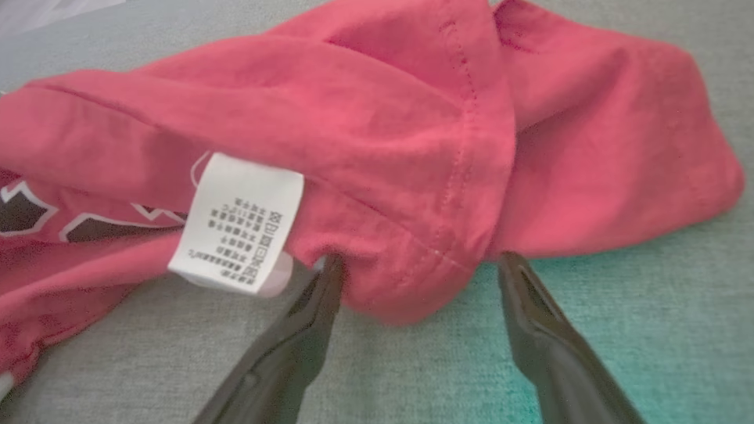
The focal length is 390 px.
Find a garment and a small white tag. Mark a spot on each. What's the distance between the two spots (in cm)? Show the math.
Garment: at (488, 130), depth ≈ 11.4 cm
Small white tag: at (245, 204), depth ≈ 10.1 cm
Difference across the image ≈ 7.0 cm
Depth difference = 11.4 − 10.1 = 1.3 cm
Straight-line distance = √(difference across the image² + depth difference²) = √(7.0² + 1.3²) = 7.1 cm
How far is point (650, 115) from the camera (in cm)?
11.3
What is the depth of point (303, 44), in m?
0.121
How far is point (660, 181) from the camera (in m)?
0.113
